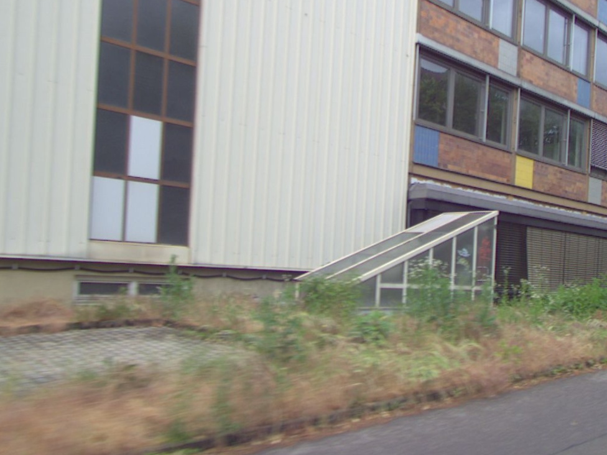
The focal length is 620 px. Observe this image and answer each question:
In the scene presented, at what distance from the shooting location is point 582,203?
2223cm

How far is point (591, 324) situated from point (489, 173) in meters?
9.51

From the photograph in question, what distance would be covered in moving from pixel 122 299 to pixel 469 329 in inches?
248

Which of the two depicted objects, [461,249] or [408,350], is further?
[461,249]

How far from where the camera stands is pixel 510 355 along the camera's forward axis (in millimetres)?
6800

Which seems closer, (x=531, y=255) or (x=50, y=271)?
(x=50, y=271)

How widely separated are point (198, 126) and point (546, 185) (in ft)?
43.3

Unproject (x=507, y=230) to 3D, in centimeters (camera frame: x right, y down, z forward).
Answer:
(634, 11, 1899)

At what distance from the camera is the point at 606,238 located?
2229 cm

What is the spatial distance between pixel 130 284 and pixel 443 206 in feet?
27.6

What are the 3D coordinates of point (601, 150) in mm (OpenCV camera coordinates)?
(11132, -2771, 22935)

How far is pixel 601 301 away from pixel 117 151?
35.6 feet

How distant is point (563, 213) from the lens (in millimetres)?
20043

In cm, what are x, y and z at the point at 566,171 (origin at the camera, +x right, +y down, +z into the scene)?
(923, -189, 2153)

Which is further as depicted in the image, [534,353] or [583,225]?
[583,225]

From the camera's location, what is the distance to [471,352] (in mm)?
7159

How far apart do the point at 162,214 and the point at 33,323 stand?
324cm

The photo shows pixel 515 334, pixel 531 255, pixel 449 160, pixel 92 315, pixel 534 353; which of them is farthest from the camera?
pixel 531 255

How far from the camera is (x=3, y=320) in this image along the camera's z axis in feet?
32.4

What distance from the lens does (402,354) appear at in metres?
7.18

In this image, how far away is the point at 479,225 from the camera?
13.4 m

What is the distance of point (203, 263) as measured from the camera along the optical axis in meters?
12.4

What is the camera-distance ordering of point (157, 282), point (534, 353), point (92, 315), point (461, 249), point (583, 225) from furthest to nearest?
point (583, 225)
point (461, 249)
point (157, 282)
point (92, 315)
point (534, 353)
